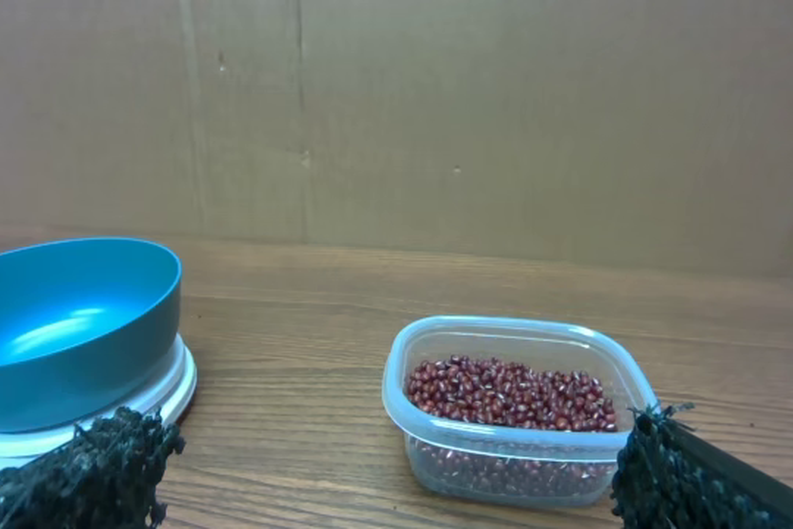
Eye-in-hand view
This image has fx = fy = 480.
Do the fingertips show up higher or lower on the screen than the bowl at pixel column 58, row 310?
Lower
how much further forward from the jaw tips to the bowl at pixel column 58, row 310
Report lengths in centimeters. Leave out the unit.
25.2
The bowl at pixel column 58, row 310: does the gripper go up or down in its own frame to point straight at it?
down
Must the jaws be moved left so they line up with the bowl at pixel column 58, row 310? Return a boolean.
True
